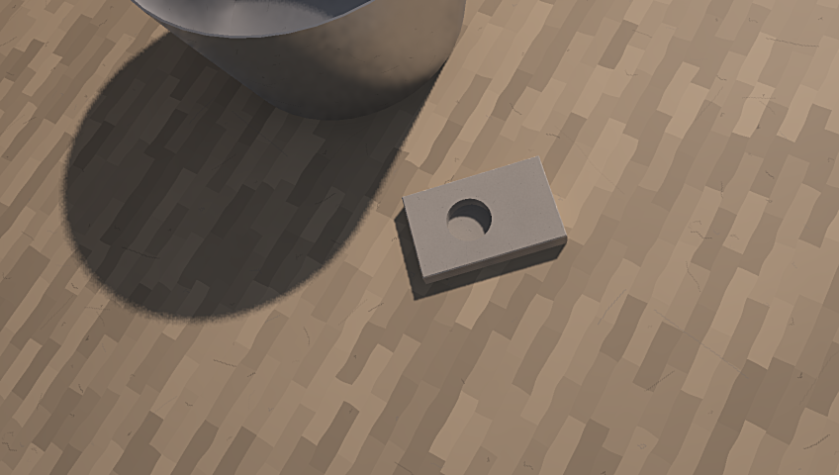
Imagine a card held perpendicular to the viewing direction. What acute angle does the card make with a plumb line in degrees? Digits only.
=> 67
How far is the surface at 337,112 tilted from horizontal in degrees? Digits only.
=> 78
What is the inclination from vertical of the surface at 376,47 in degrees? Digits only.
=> 11
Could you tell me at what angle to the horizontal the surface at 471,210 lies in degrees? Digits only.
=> 2
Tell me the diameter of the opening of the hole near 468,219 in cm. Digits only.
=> 2.0
